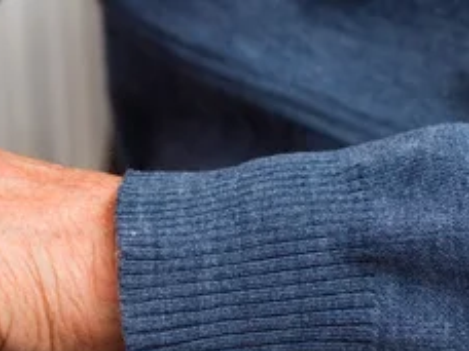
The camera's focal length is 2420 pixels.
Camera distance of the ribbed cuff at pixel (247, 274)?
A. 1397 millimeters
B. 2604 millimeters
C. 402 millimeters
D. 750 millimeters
D. 750 millimeters
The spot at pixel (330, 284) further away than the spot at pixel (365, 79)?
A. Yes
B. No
B. No
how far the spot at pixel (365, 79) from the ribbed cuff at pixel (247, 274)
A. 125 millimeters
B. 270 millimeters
B. 270 millimeters
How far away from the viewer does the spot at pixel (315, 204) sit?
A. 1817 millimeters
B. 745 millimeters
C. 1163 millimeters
B. 745 millimeters
